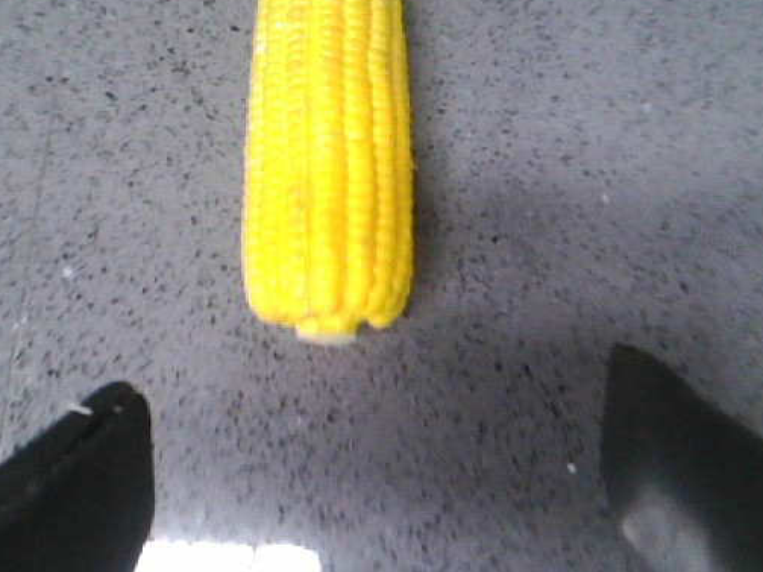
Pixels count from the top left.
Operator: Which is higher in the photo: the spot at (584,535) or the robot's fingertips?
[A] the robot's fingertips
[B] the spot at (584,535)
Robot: A
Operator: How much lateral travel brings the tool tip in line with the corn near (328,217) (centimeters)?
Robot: left 1.5 centimeters
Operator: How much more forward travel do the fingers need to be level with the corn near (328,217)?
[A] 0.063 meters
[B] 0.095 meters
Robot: B
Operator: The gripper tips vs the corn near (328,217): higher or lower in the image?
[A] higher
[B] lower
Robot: B
